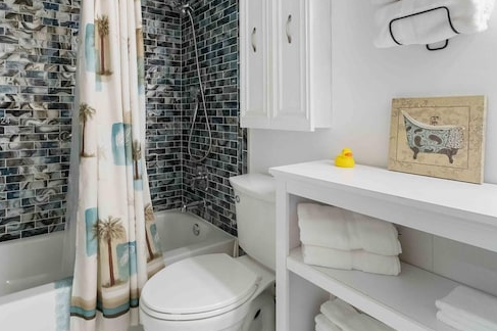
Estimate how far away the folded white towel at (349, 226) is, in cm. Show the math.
Opposite edges: (298, 223), (399, 238)
Physical size ≈ 37.2 cm
Size in pixels = √((399 - 298)² + (238 - 223)²) = 102 px
Focal length ≈ 310 px
Depth = focal length · physical size / size in pixels = 310 · 37.2 / 102 = 113.1 cm
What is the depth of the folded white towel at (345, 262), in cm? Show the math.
Opposite edges: (301, 253), (400, 266)
Physical size ≈ 36.1 cm
Size in pixels = √((400 - 301)² + (266 - 253)²) = 100 px
Depth = focal length · physical size / size in pixels = 310 · 36.1 / 100 = 111.9 cm
